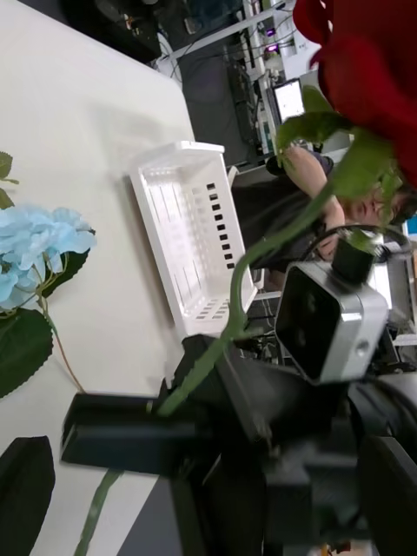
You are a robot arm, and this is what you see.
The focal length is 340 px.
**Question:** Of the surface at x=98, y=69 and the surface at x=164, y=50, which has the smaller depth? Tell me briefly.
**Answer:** That's the surface at x=98, y=69.

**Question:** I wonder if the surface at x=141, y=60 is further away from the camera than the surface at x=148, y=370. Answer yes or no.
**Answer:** yes

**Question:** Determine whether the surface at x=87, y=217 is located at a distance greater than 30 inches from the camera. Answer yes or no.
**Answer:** no

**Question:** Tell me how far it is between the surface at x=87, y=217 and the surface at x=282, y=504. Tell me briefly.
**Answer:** It's about 18.4 inches.

